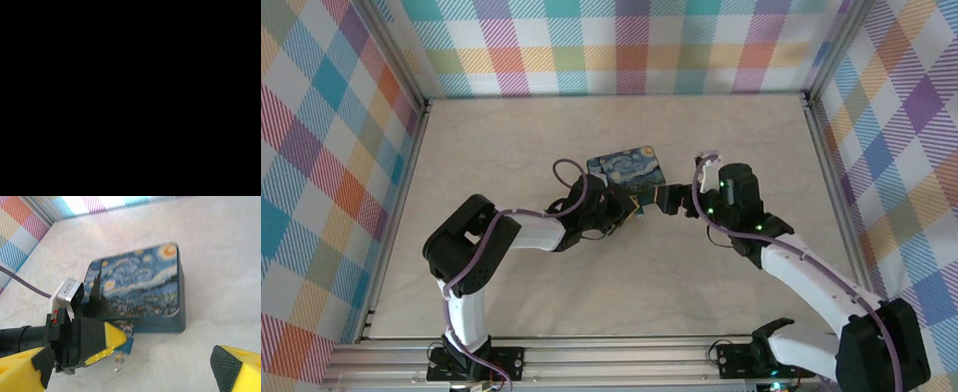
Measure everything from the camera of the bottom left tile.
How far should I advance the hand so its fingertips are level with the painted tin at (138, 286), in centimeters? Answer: That'd be 15.4cm.
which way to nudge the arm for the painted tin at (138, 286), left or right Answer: Right, as far as I can tell.
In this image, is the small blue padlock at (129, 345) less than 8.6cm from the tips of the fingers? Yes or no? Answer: No
